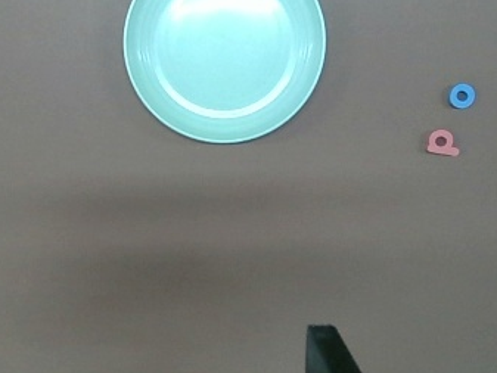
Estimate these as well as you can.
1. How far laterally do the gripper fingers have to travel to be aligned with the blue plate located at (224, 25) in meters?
right: 0.059
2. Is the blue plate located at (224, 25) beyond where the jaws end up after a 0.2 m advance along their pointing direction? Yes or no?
yes
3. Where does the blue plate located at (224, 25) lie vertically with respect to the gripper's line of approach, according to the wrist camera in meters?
up: 0.122
